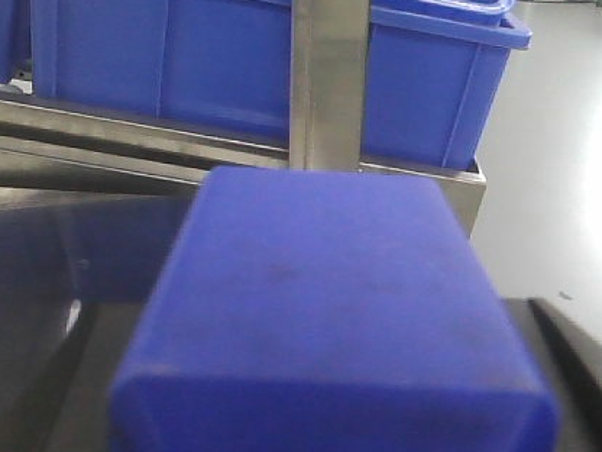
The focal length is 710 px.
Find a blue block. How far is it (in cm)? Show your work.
Pixel: (329, 370)
Endpoints: (130, 346), (524, 346)
Size in the image = 524 - 130 = 394 px
Actual size: about 4.1 cm
Distance = focal length * actual size / size in the image = 710 * 4.1 / 394 = 7.4 cm
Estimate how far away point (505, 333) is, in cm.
7.7
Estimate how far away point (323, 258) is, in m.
0.091
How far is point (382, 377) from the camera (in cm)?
7.0
